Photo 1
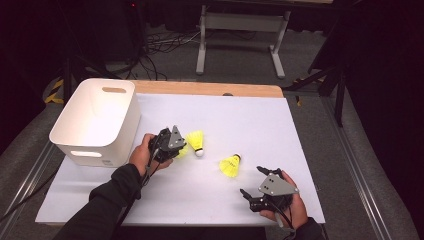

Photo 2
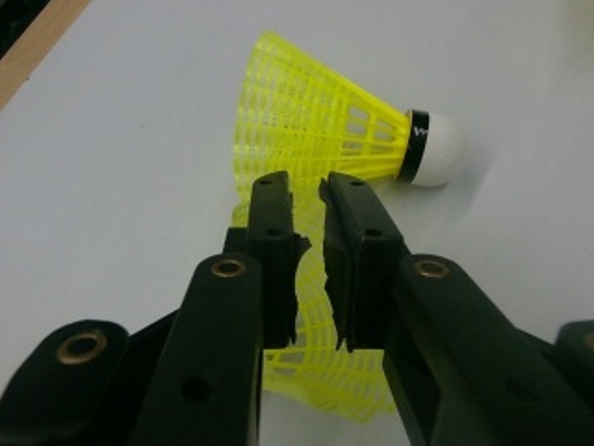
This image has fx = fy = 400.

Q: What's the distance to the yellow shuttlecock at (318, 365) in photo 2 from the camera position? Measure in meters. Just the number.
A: 0.129
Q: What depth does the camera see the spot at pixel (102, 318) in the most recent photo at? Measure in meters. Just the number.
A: 0.179
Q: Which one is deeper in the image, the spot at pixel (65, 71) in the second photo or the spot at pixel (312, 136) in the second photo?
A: spot at pixel (65, 71) in the second photo
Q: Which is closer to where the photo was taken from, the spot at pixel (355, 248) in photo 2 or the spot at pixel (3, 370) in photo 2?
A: spot at pixel (355, 248) in photo 2
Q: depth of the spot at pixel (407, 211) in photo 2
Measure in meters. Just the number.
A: 0.159
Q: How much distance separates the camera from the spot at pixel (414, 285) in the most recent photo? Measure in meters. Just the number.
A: 0.074
